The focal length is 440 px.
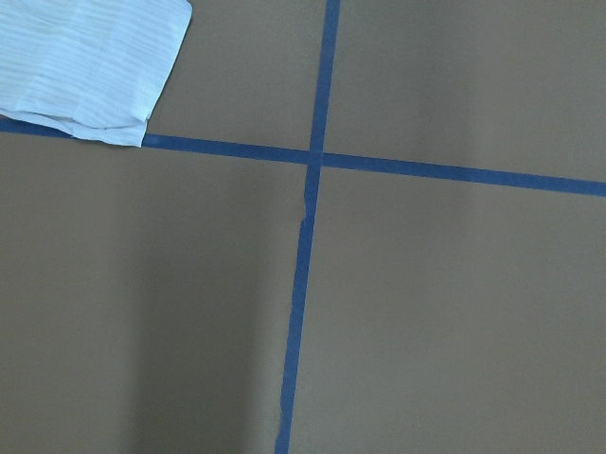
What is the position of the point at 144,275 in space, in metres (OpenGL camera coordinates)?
(-0.117, -0.037, -0.320)

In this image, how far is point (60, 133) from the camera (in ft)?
1.057

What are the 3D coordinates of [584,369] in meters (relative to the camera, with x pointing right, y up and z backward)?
(0.203, -0.104, -0.316)

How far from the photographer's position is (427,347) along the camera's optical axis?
0.317 m

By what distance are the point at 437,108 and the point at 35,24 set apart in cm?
30.4

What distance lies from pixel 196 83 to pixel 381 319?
219 mm

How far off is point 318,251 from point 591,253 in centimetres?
19.7

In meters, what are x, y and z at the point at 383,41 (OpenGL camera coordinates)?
(0.057, 0.134, -0.318)

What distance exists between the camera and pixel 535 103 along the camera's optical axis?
1.037ft

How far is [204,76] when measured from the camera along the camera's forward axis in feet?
1.052

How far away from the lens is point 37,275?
322mm

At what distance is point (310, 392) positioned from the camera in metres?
0.319

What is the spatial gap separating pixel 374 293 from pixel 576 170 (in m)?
0.171

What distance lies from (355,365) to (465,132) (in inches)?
7.35

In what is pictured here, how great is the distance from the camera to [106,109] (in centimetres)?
31.8

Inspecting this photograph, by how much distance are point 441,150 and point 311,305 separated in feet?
0.481

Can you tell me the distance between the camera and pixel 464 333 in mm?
317

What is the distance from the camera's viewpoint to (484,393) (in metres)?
0.317
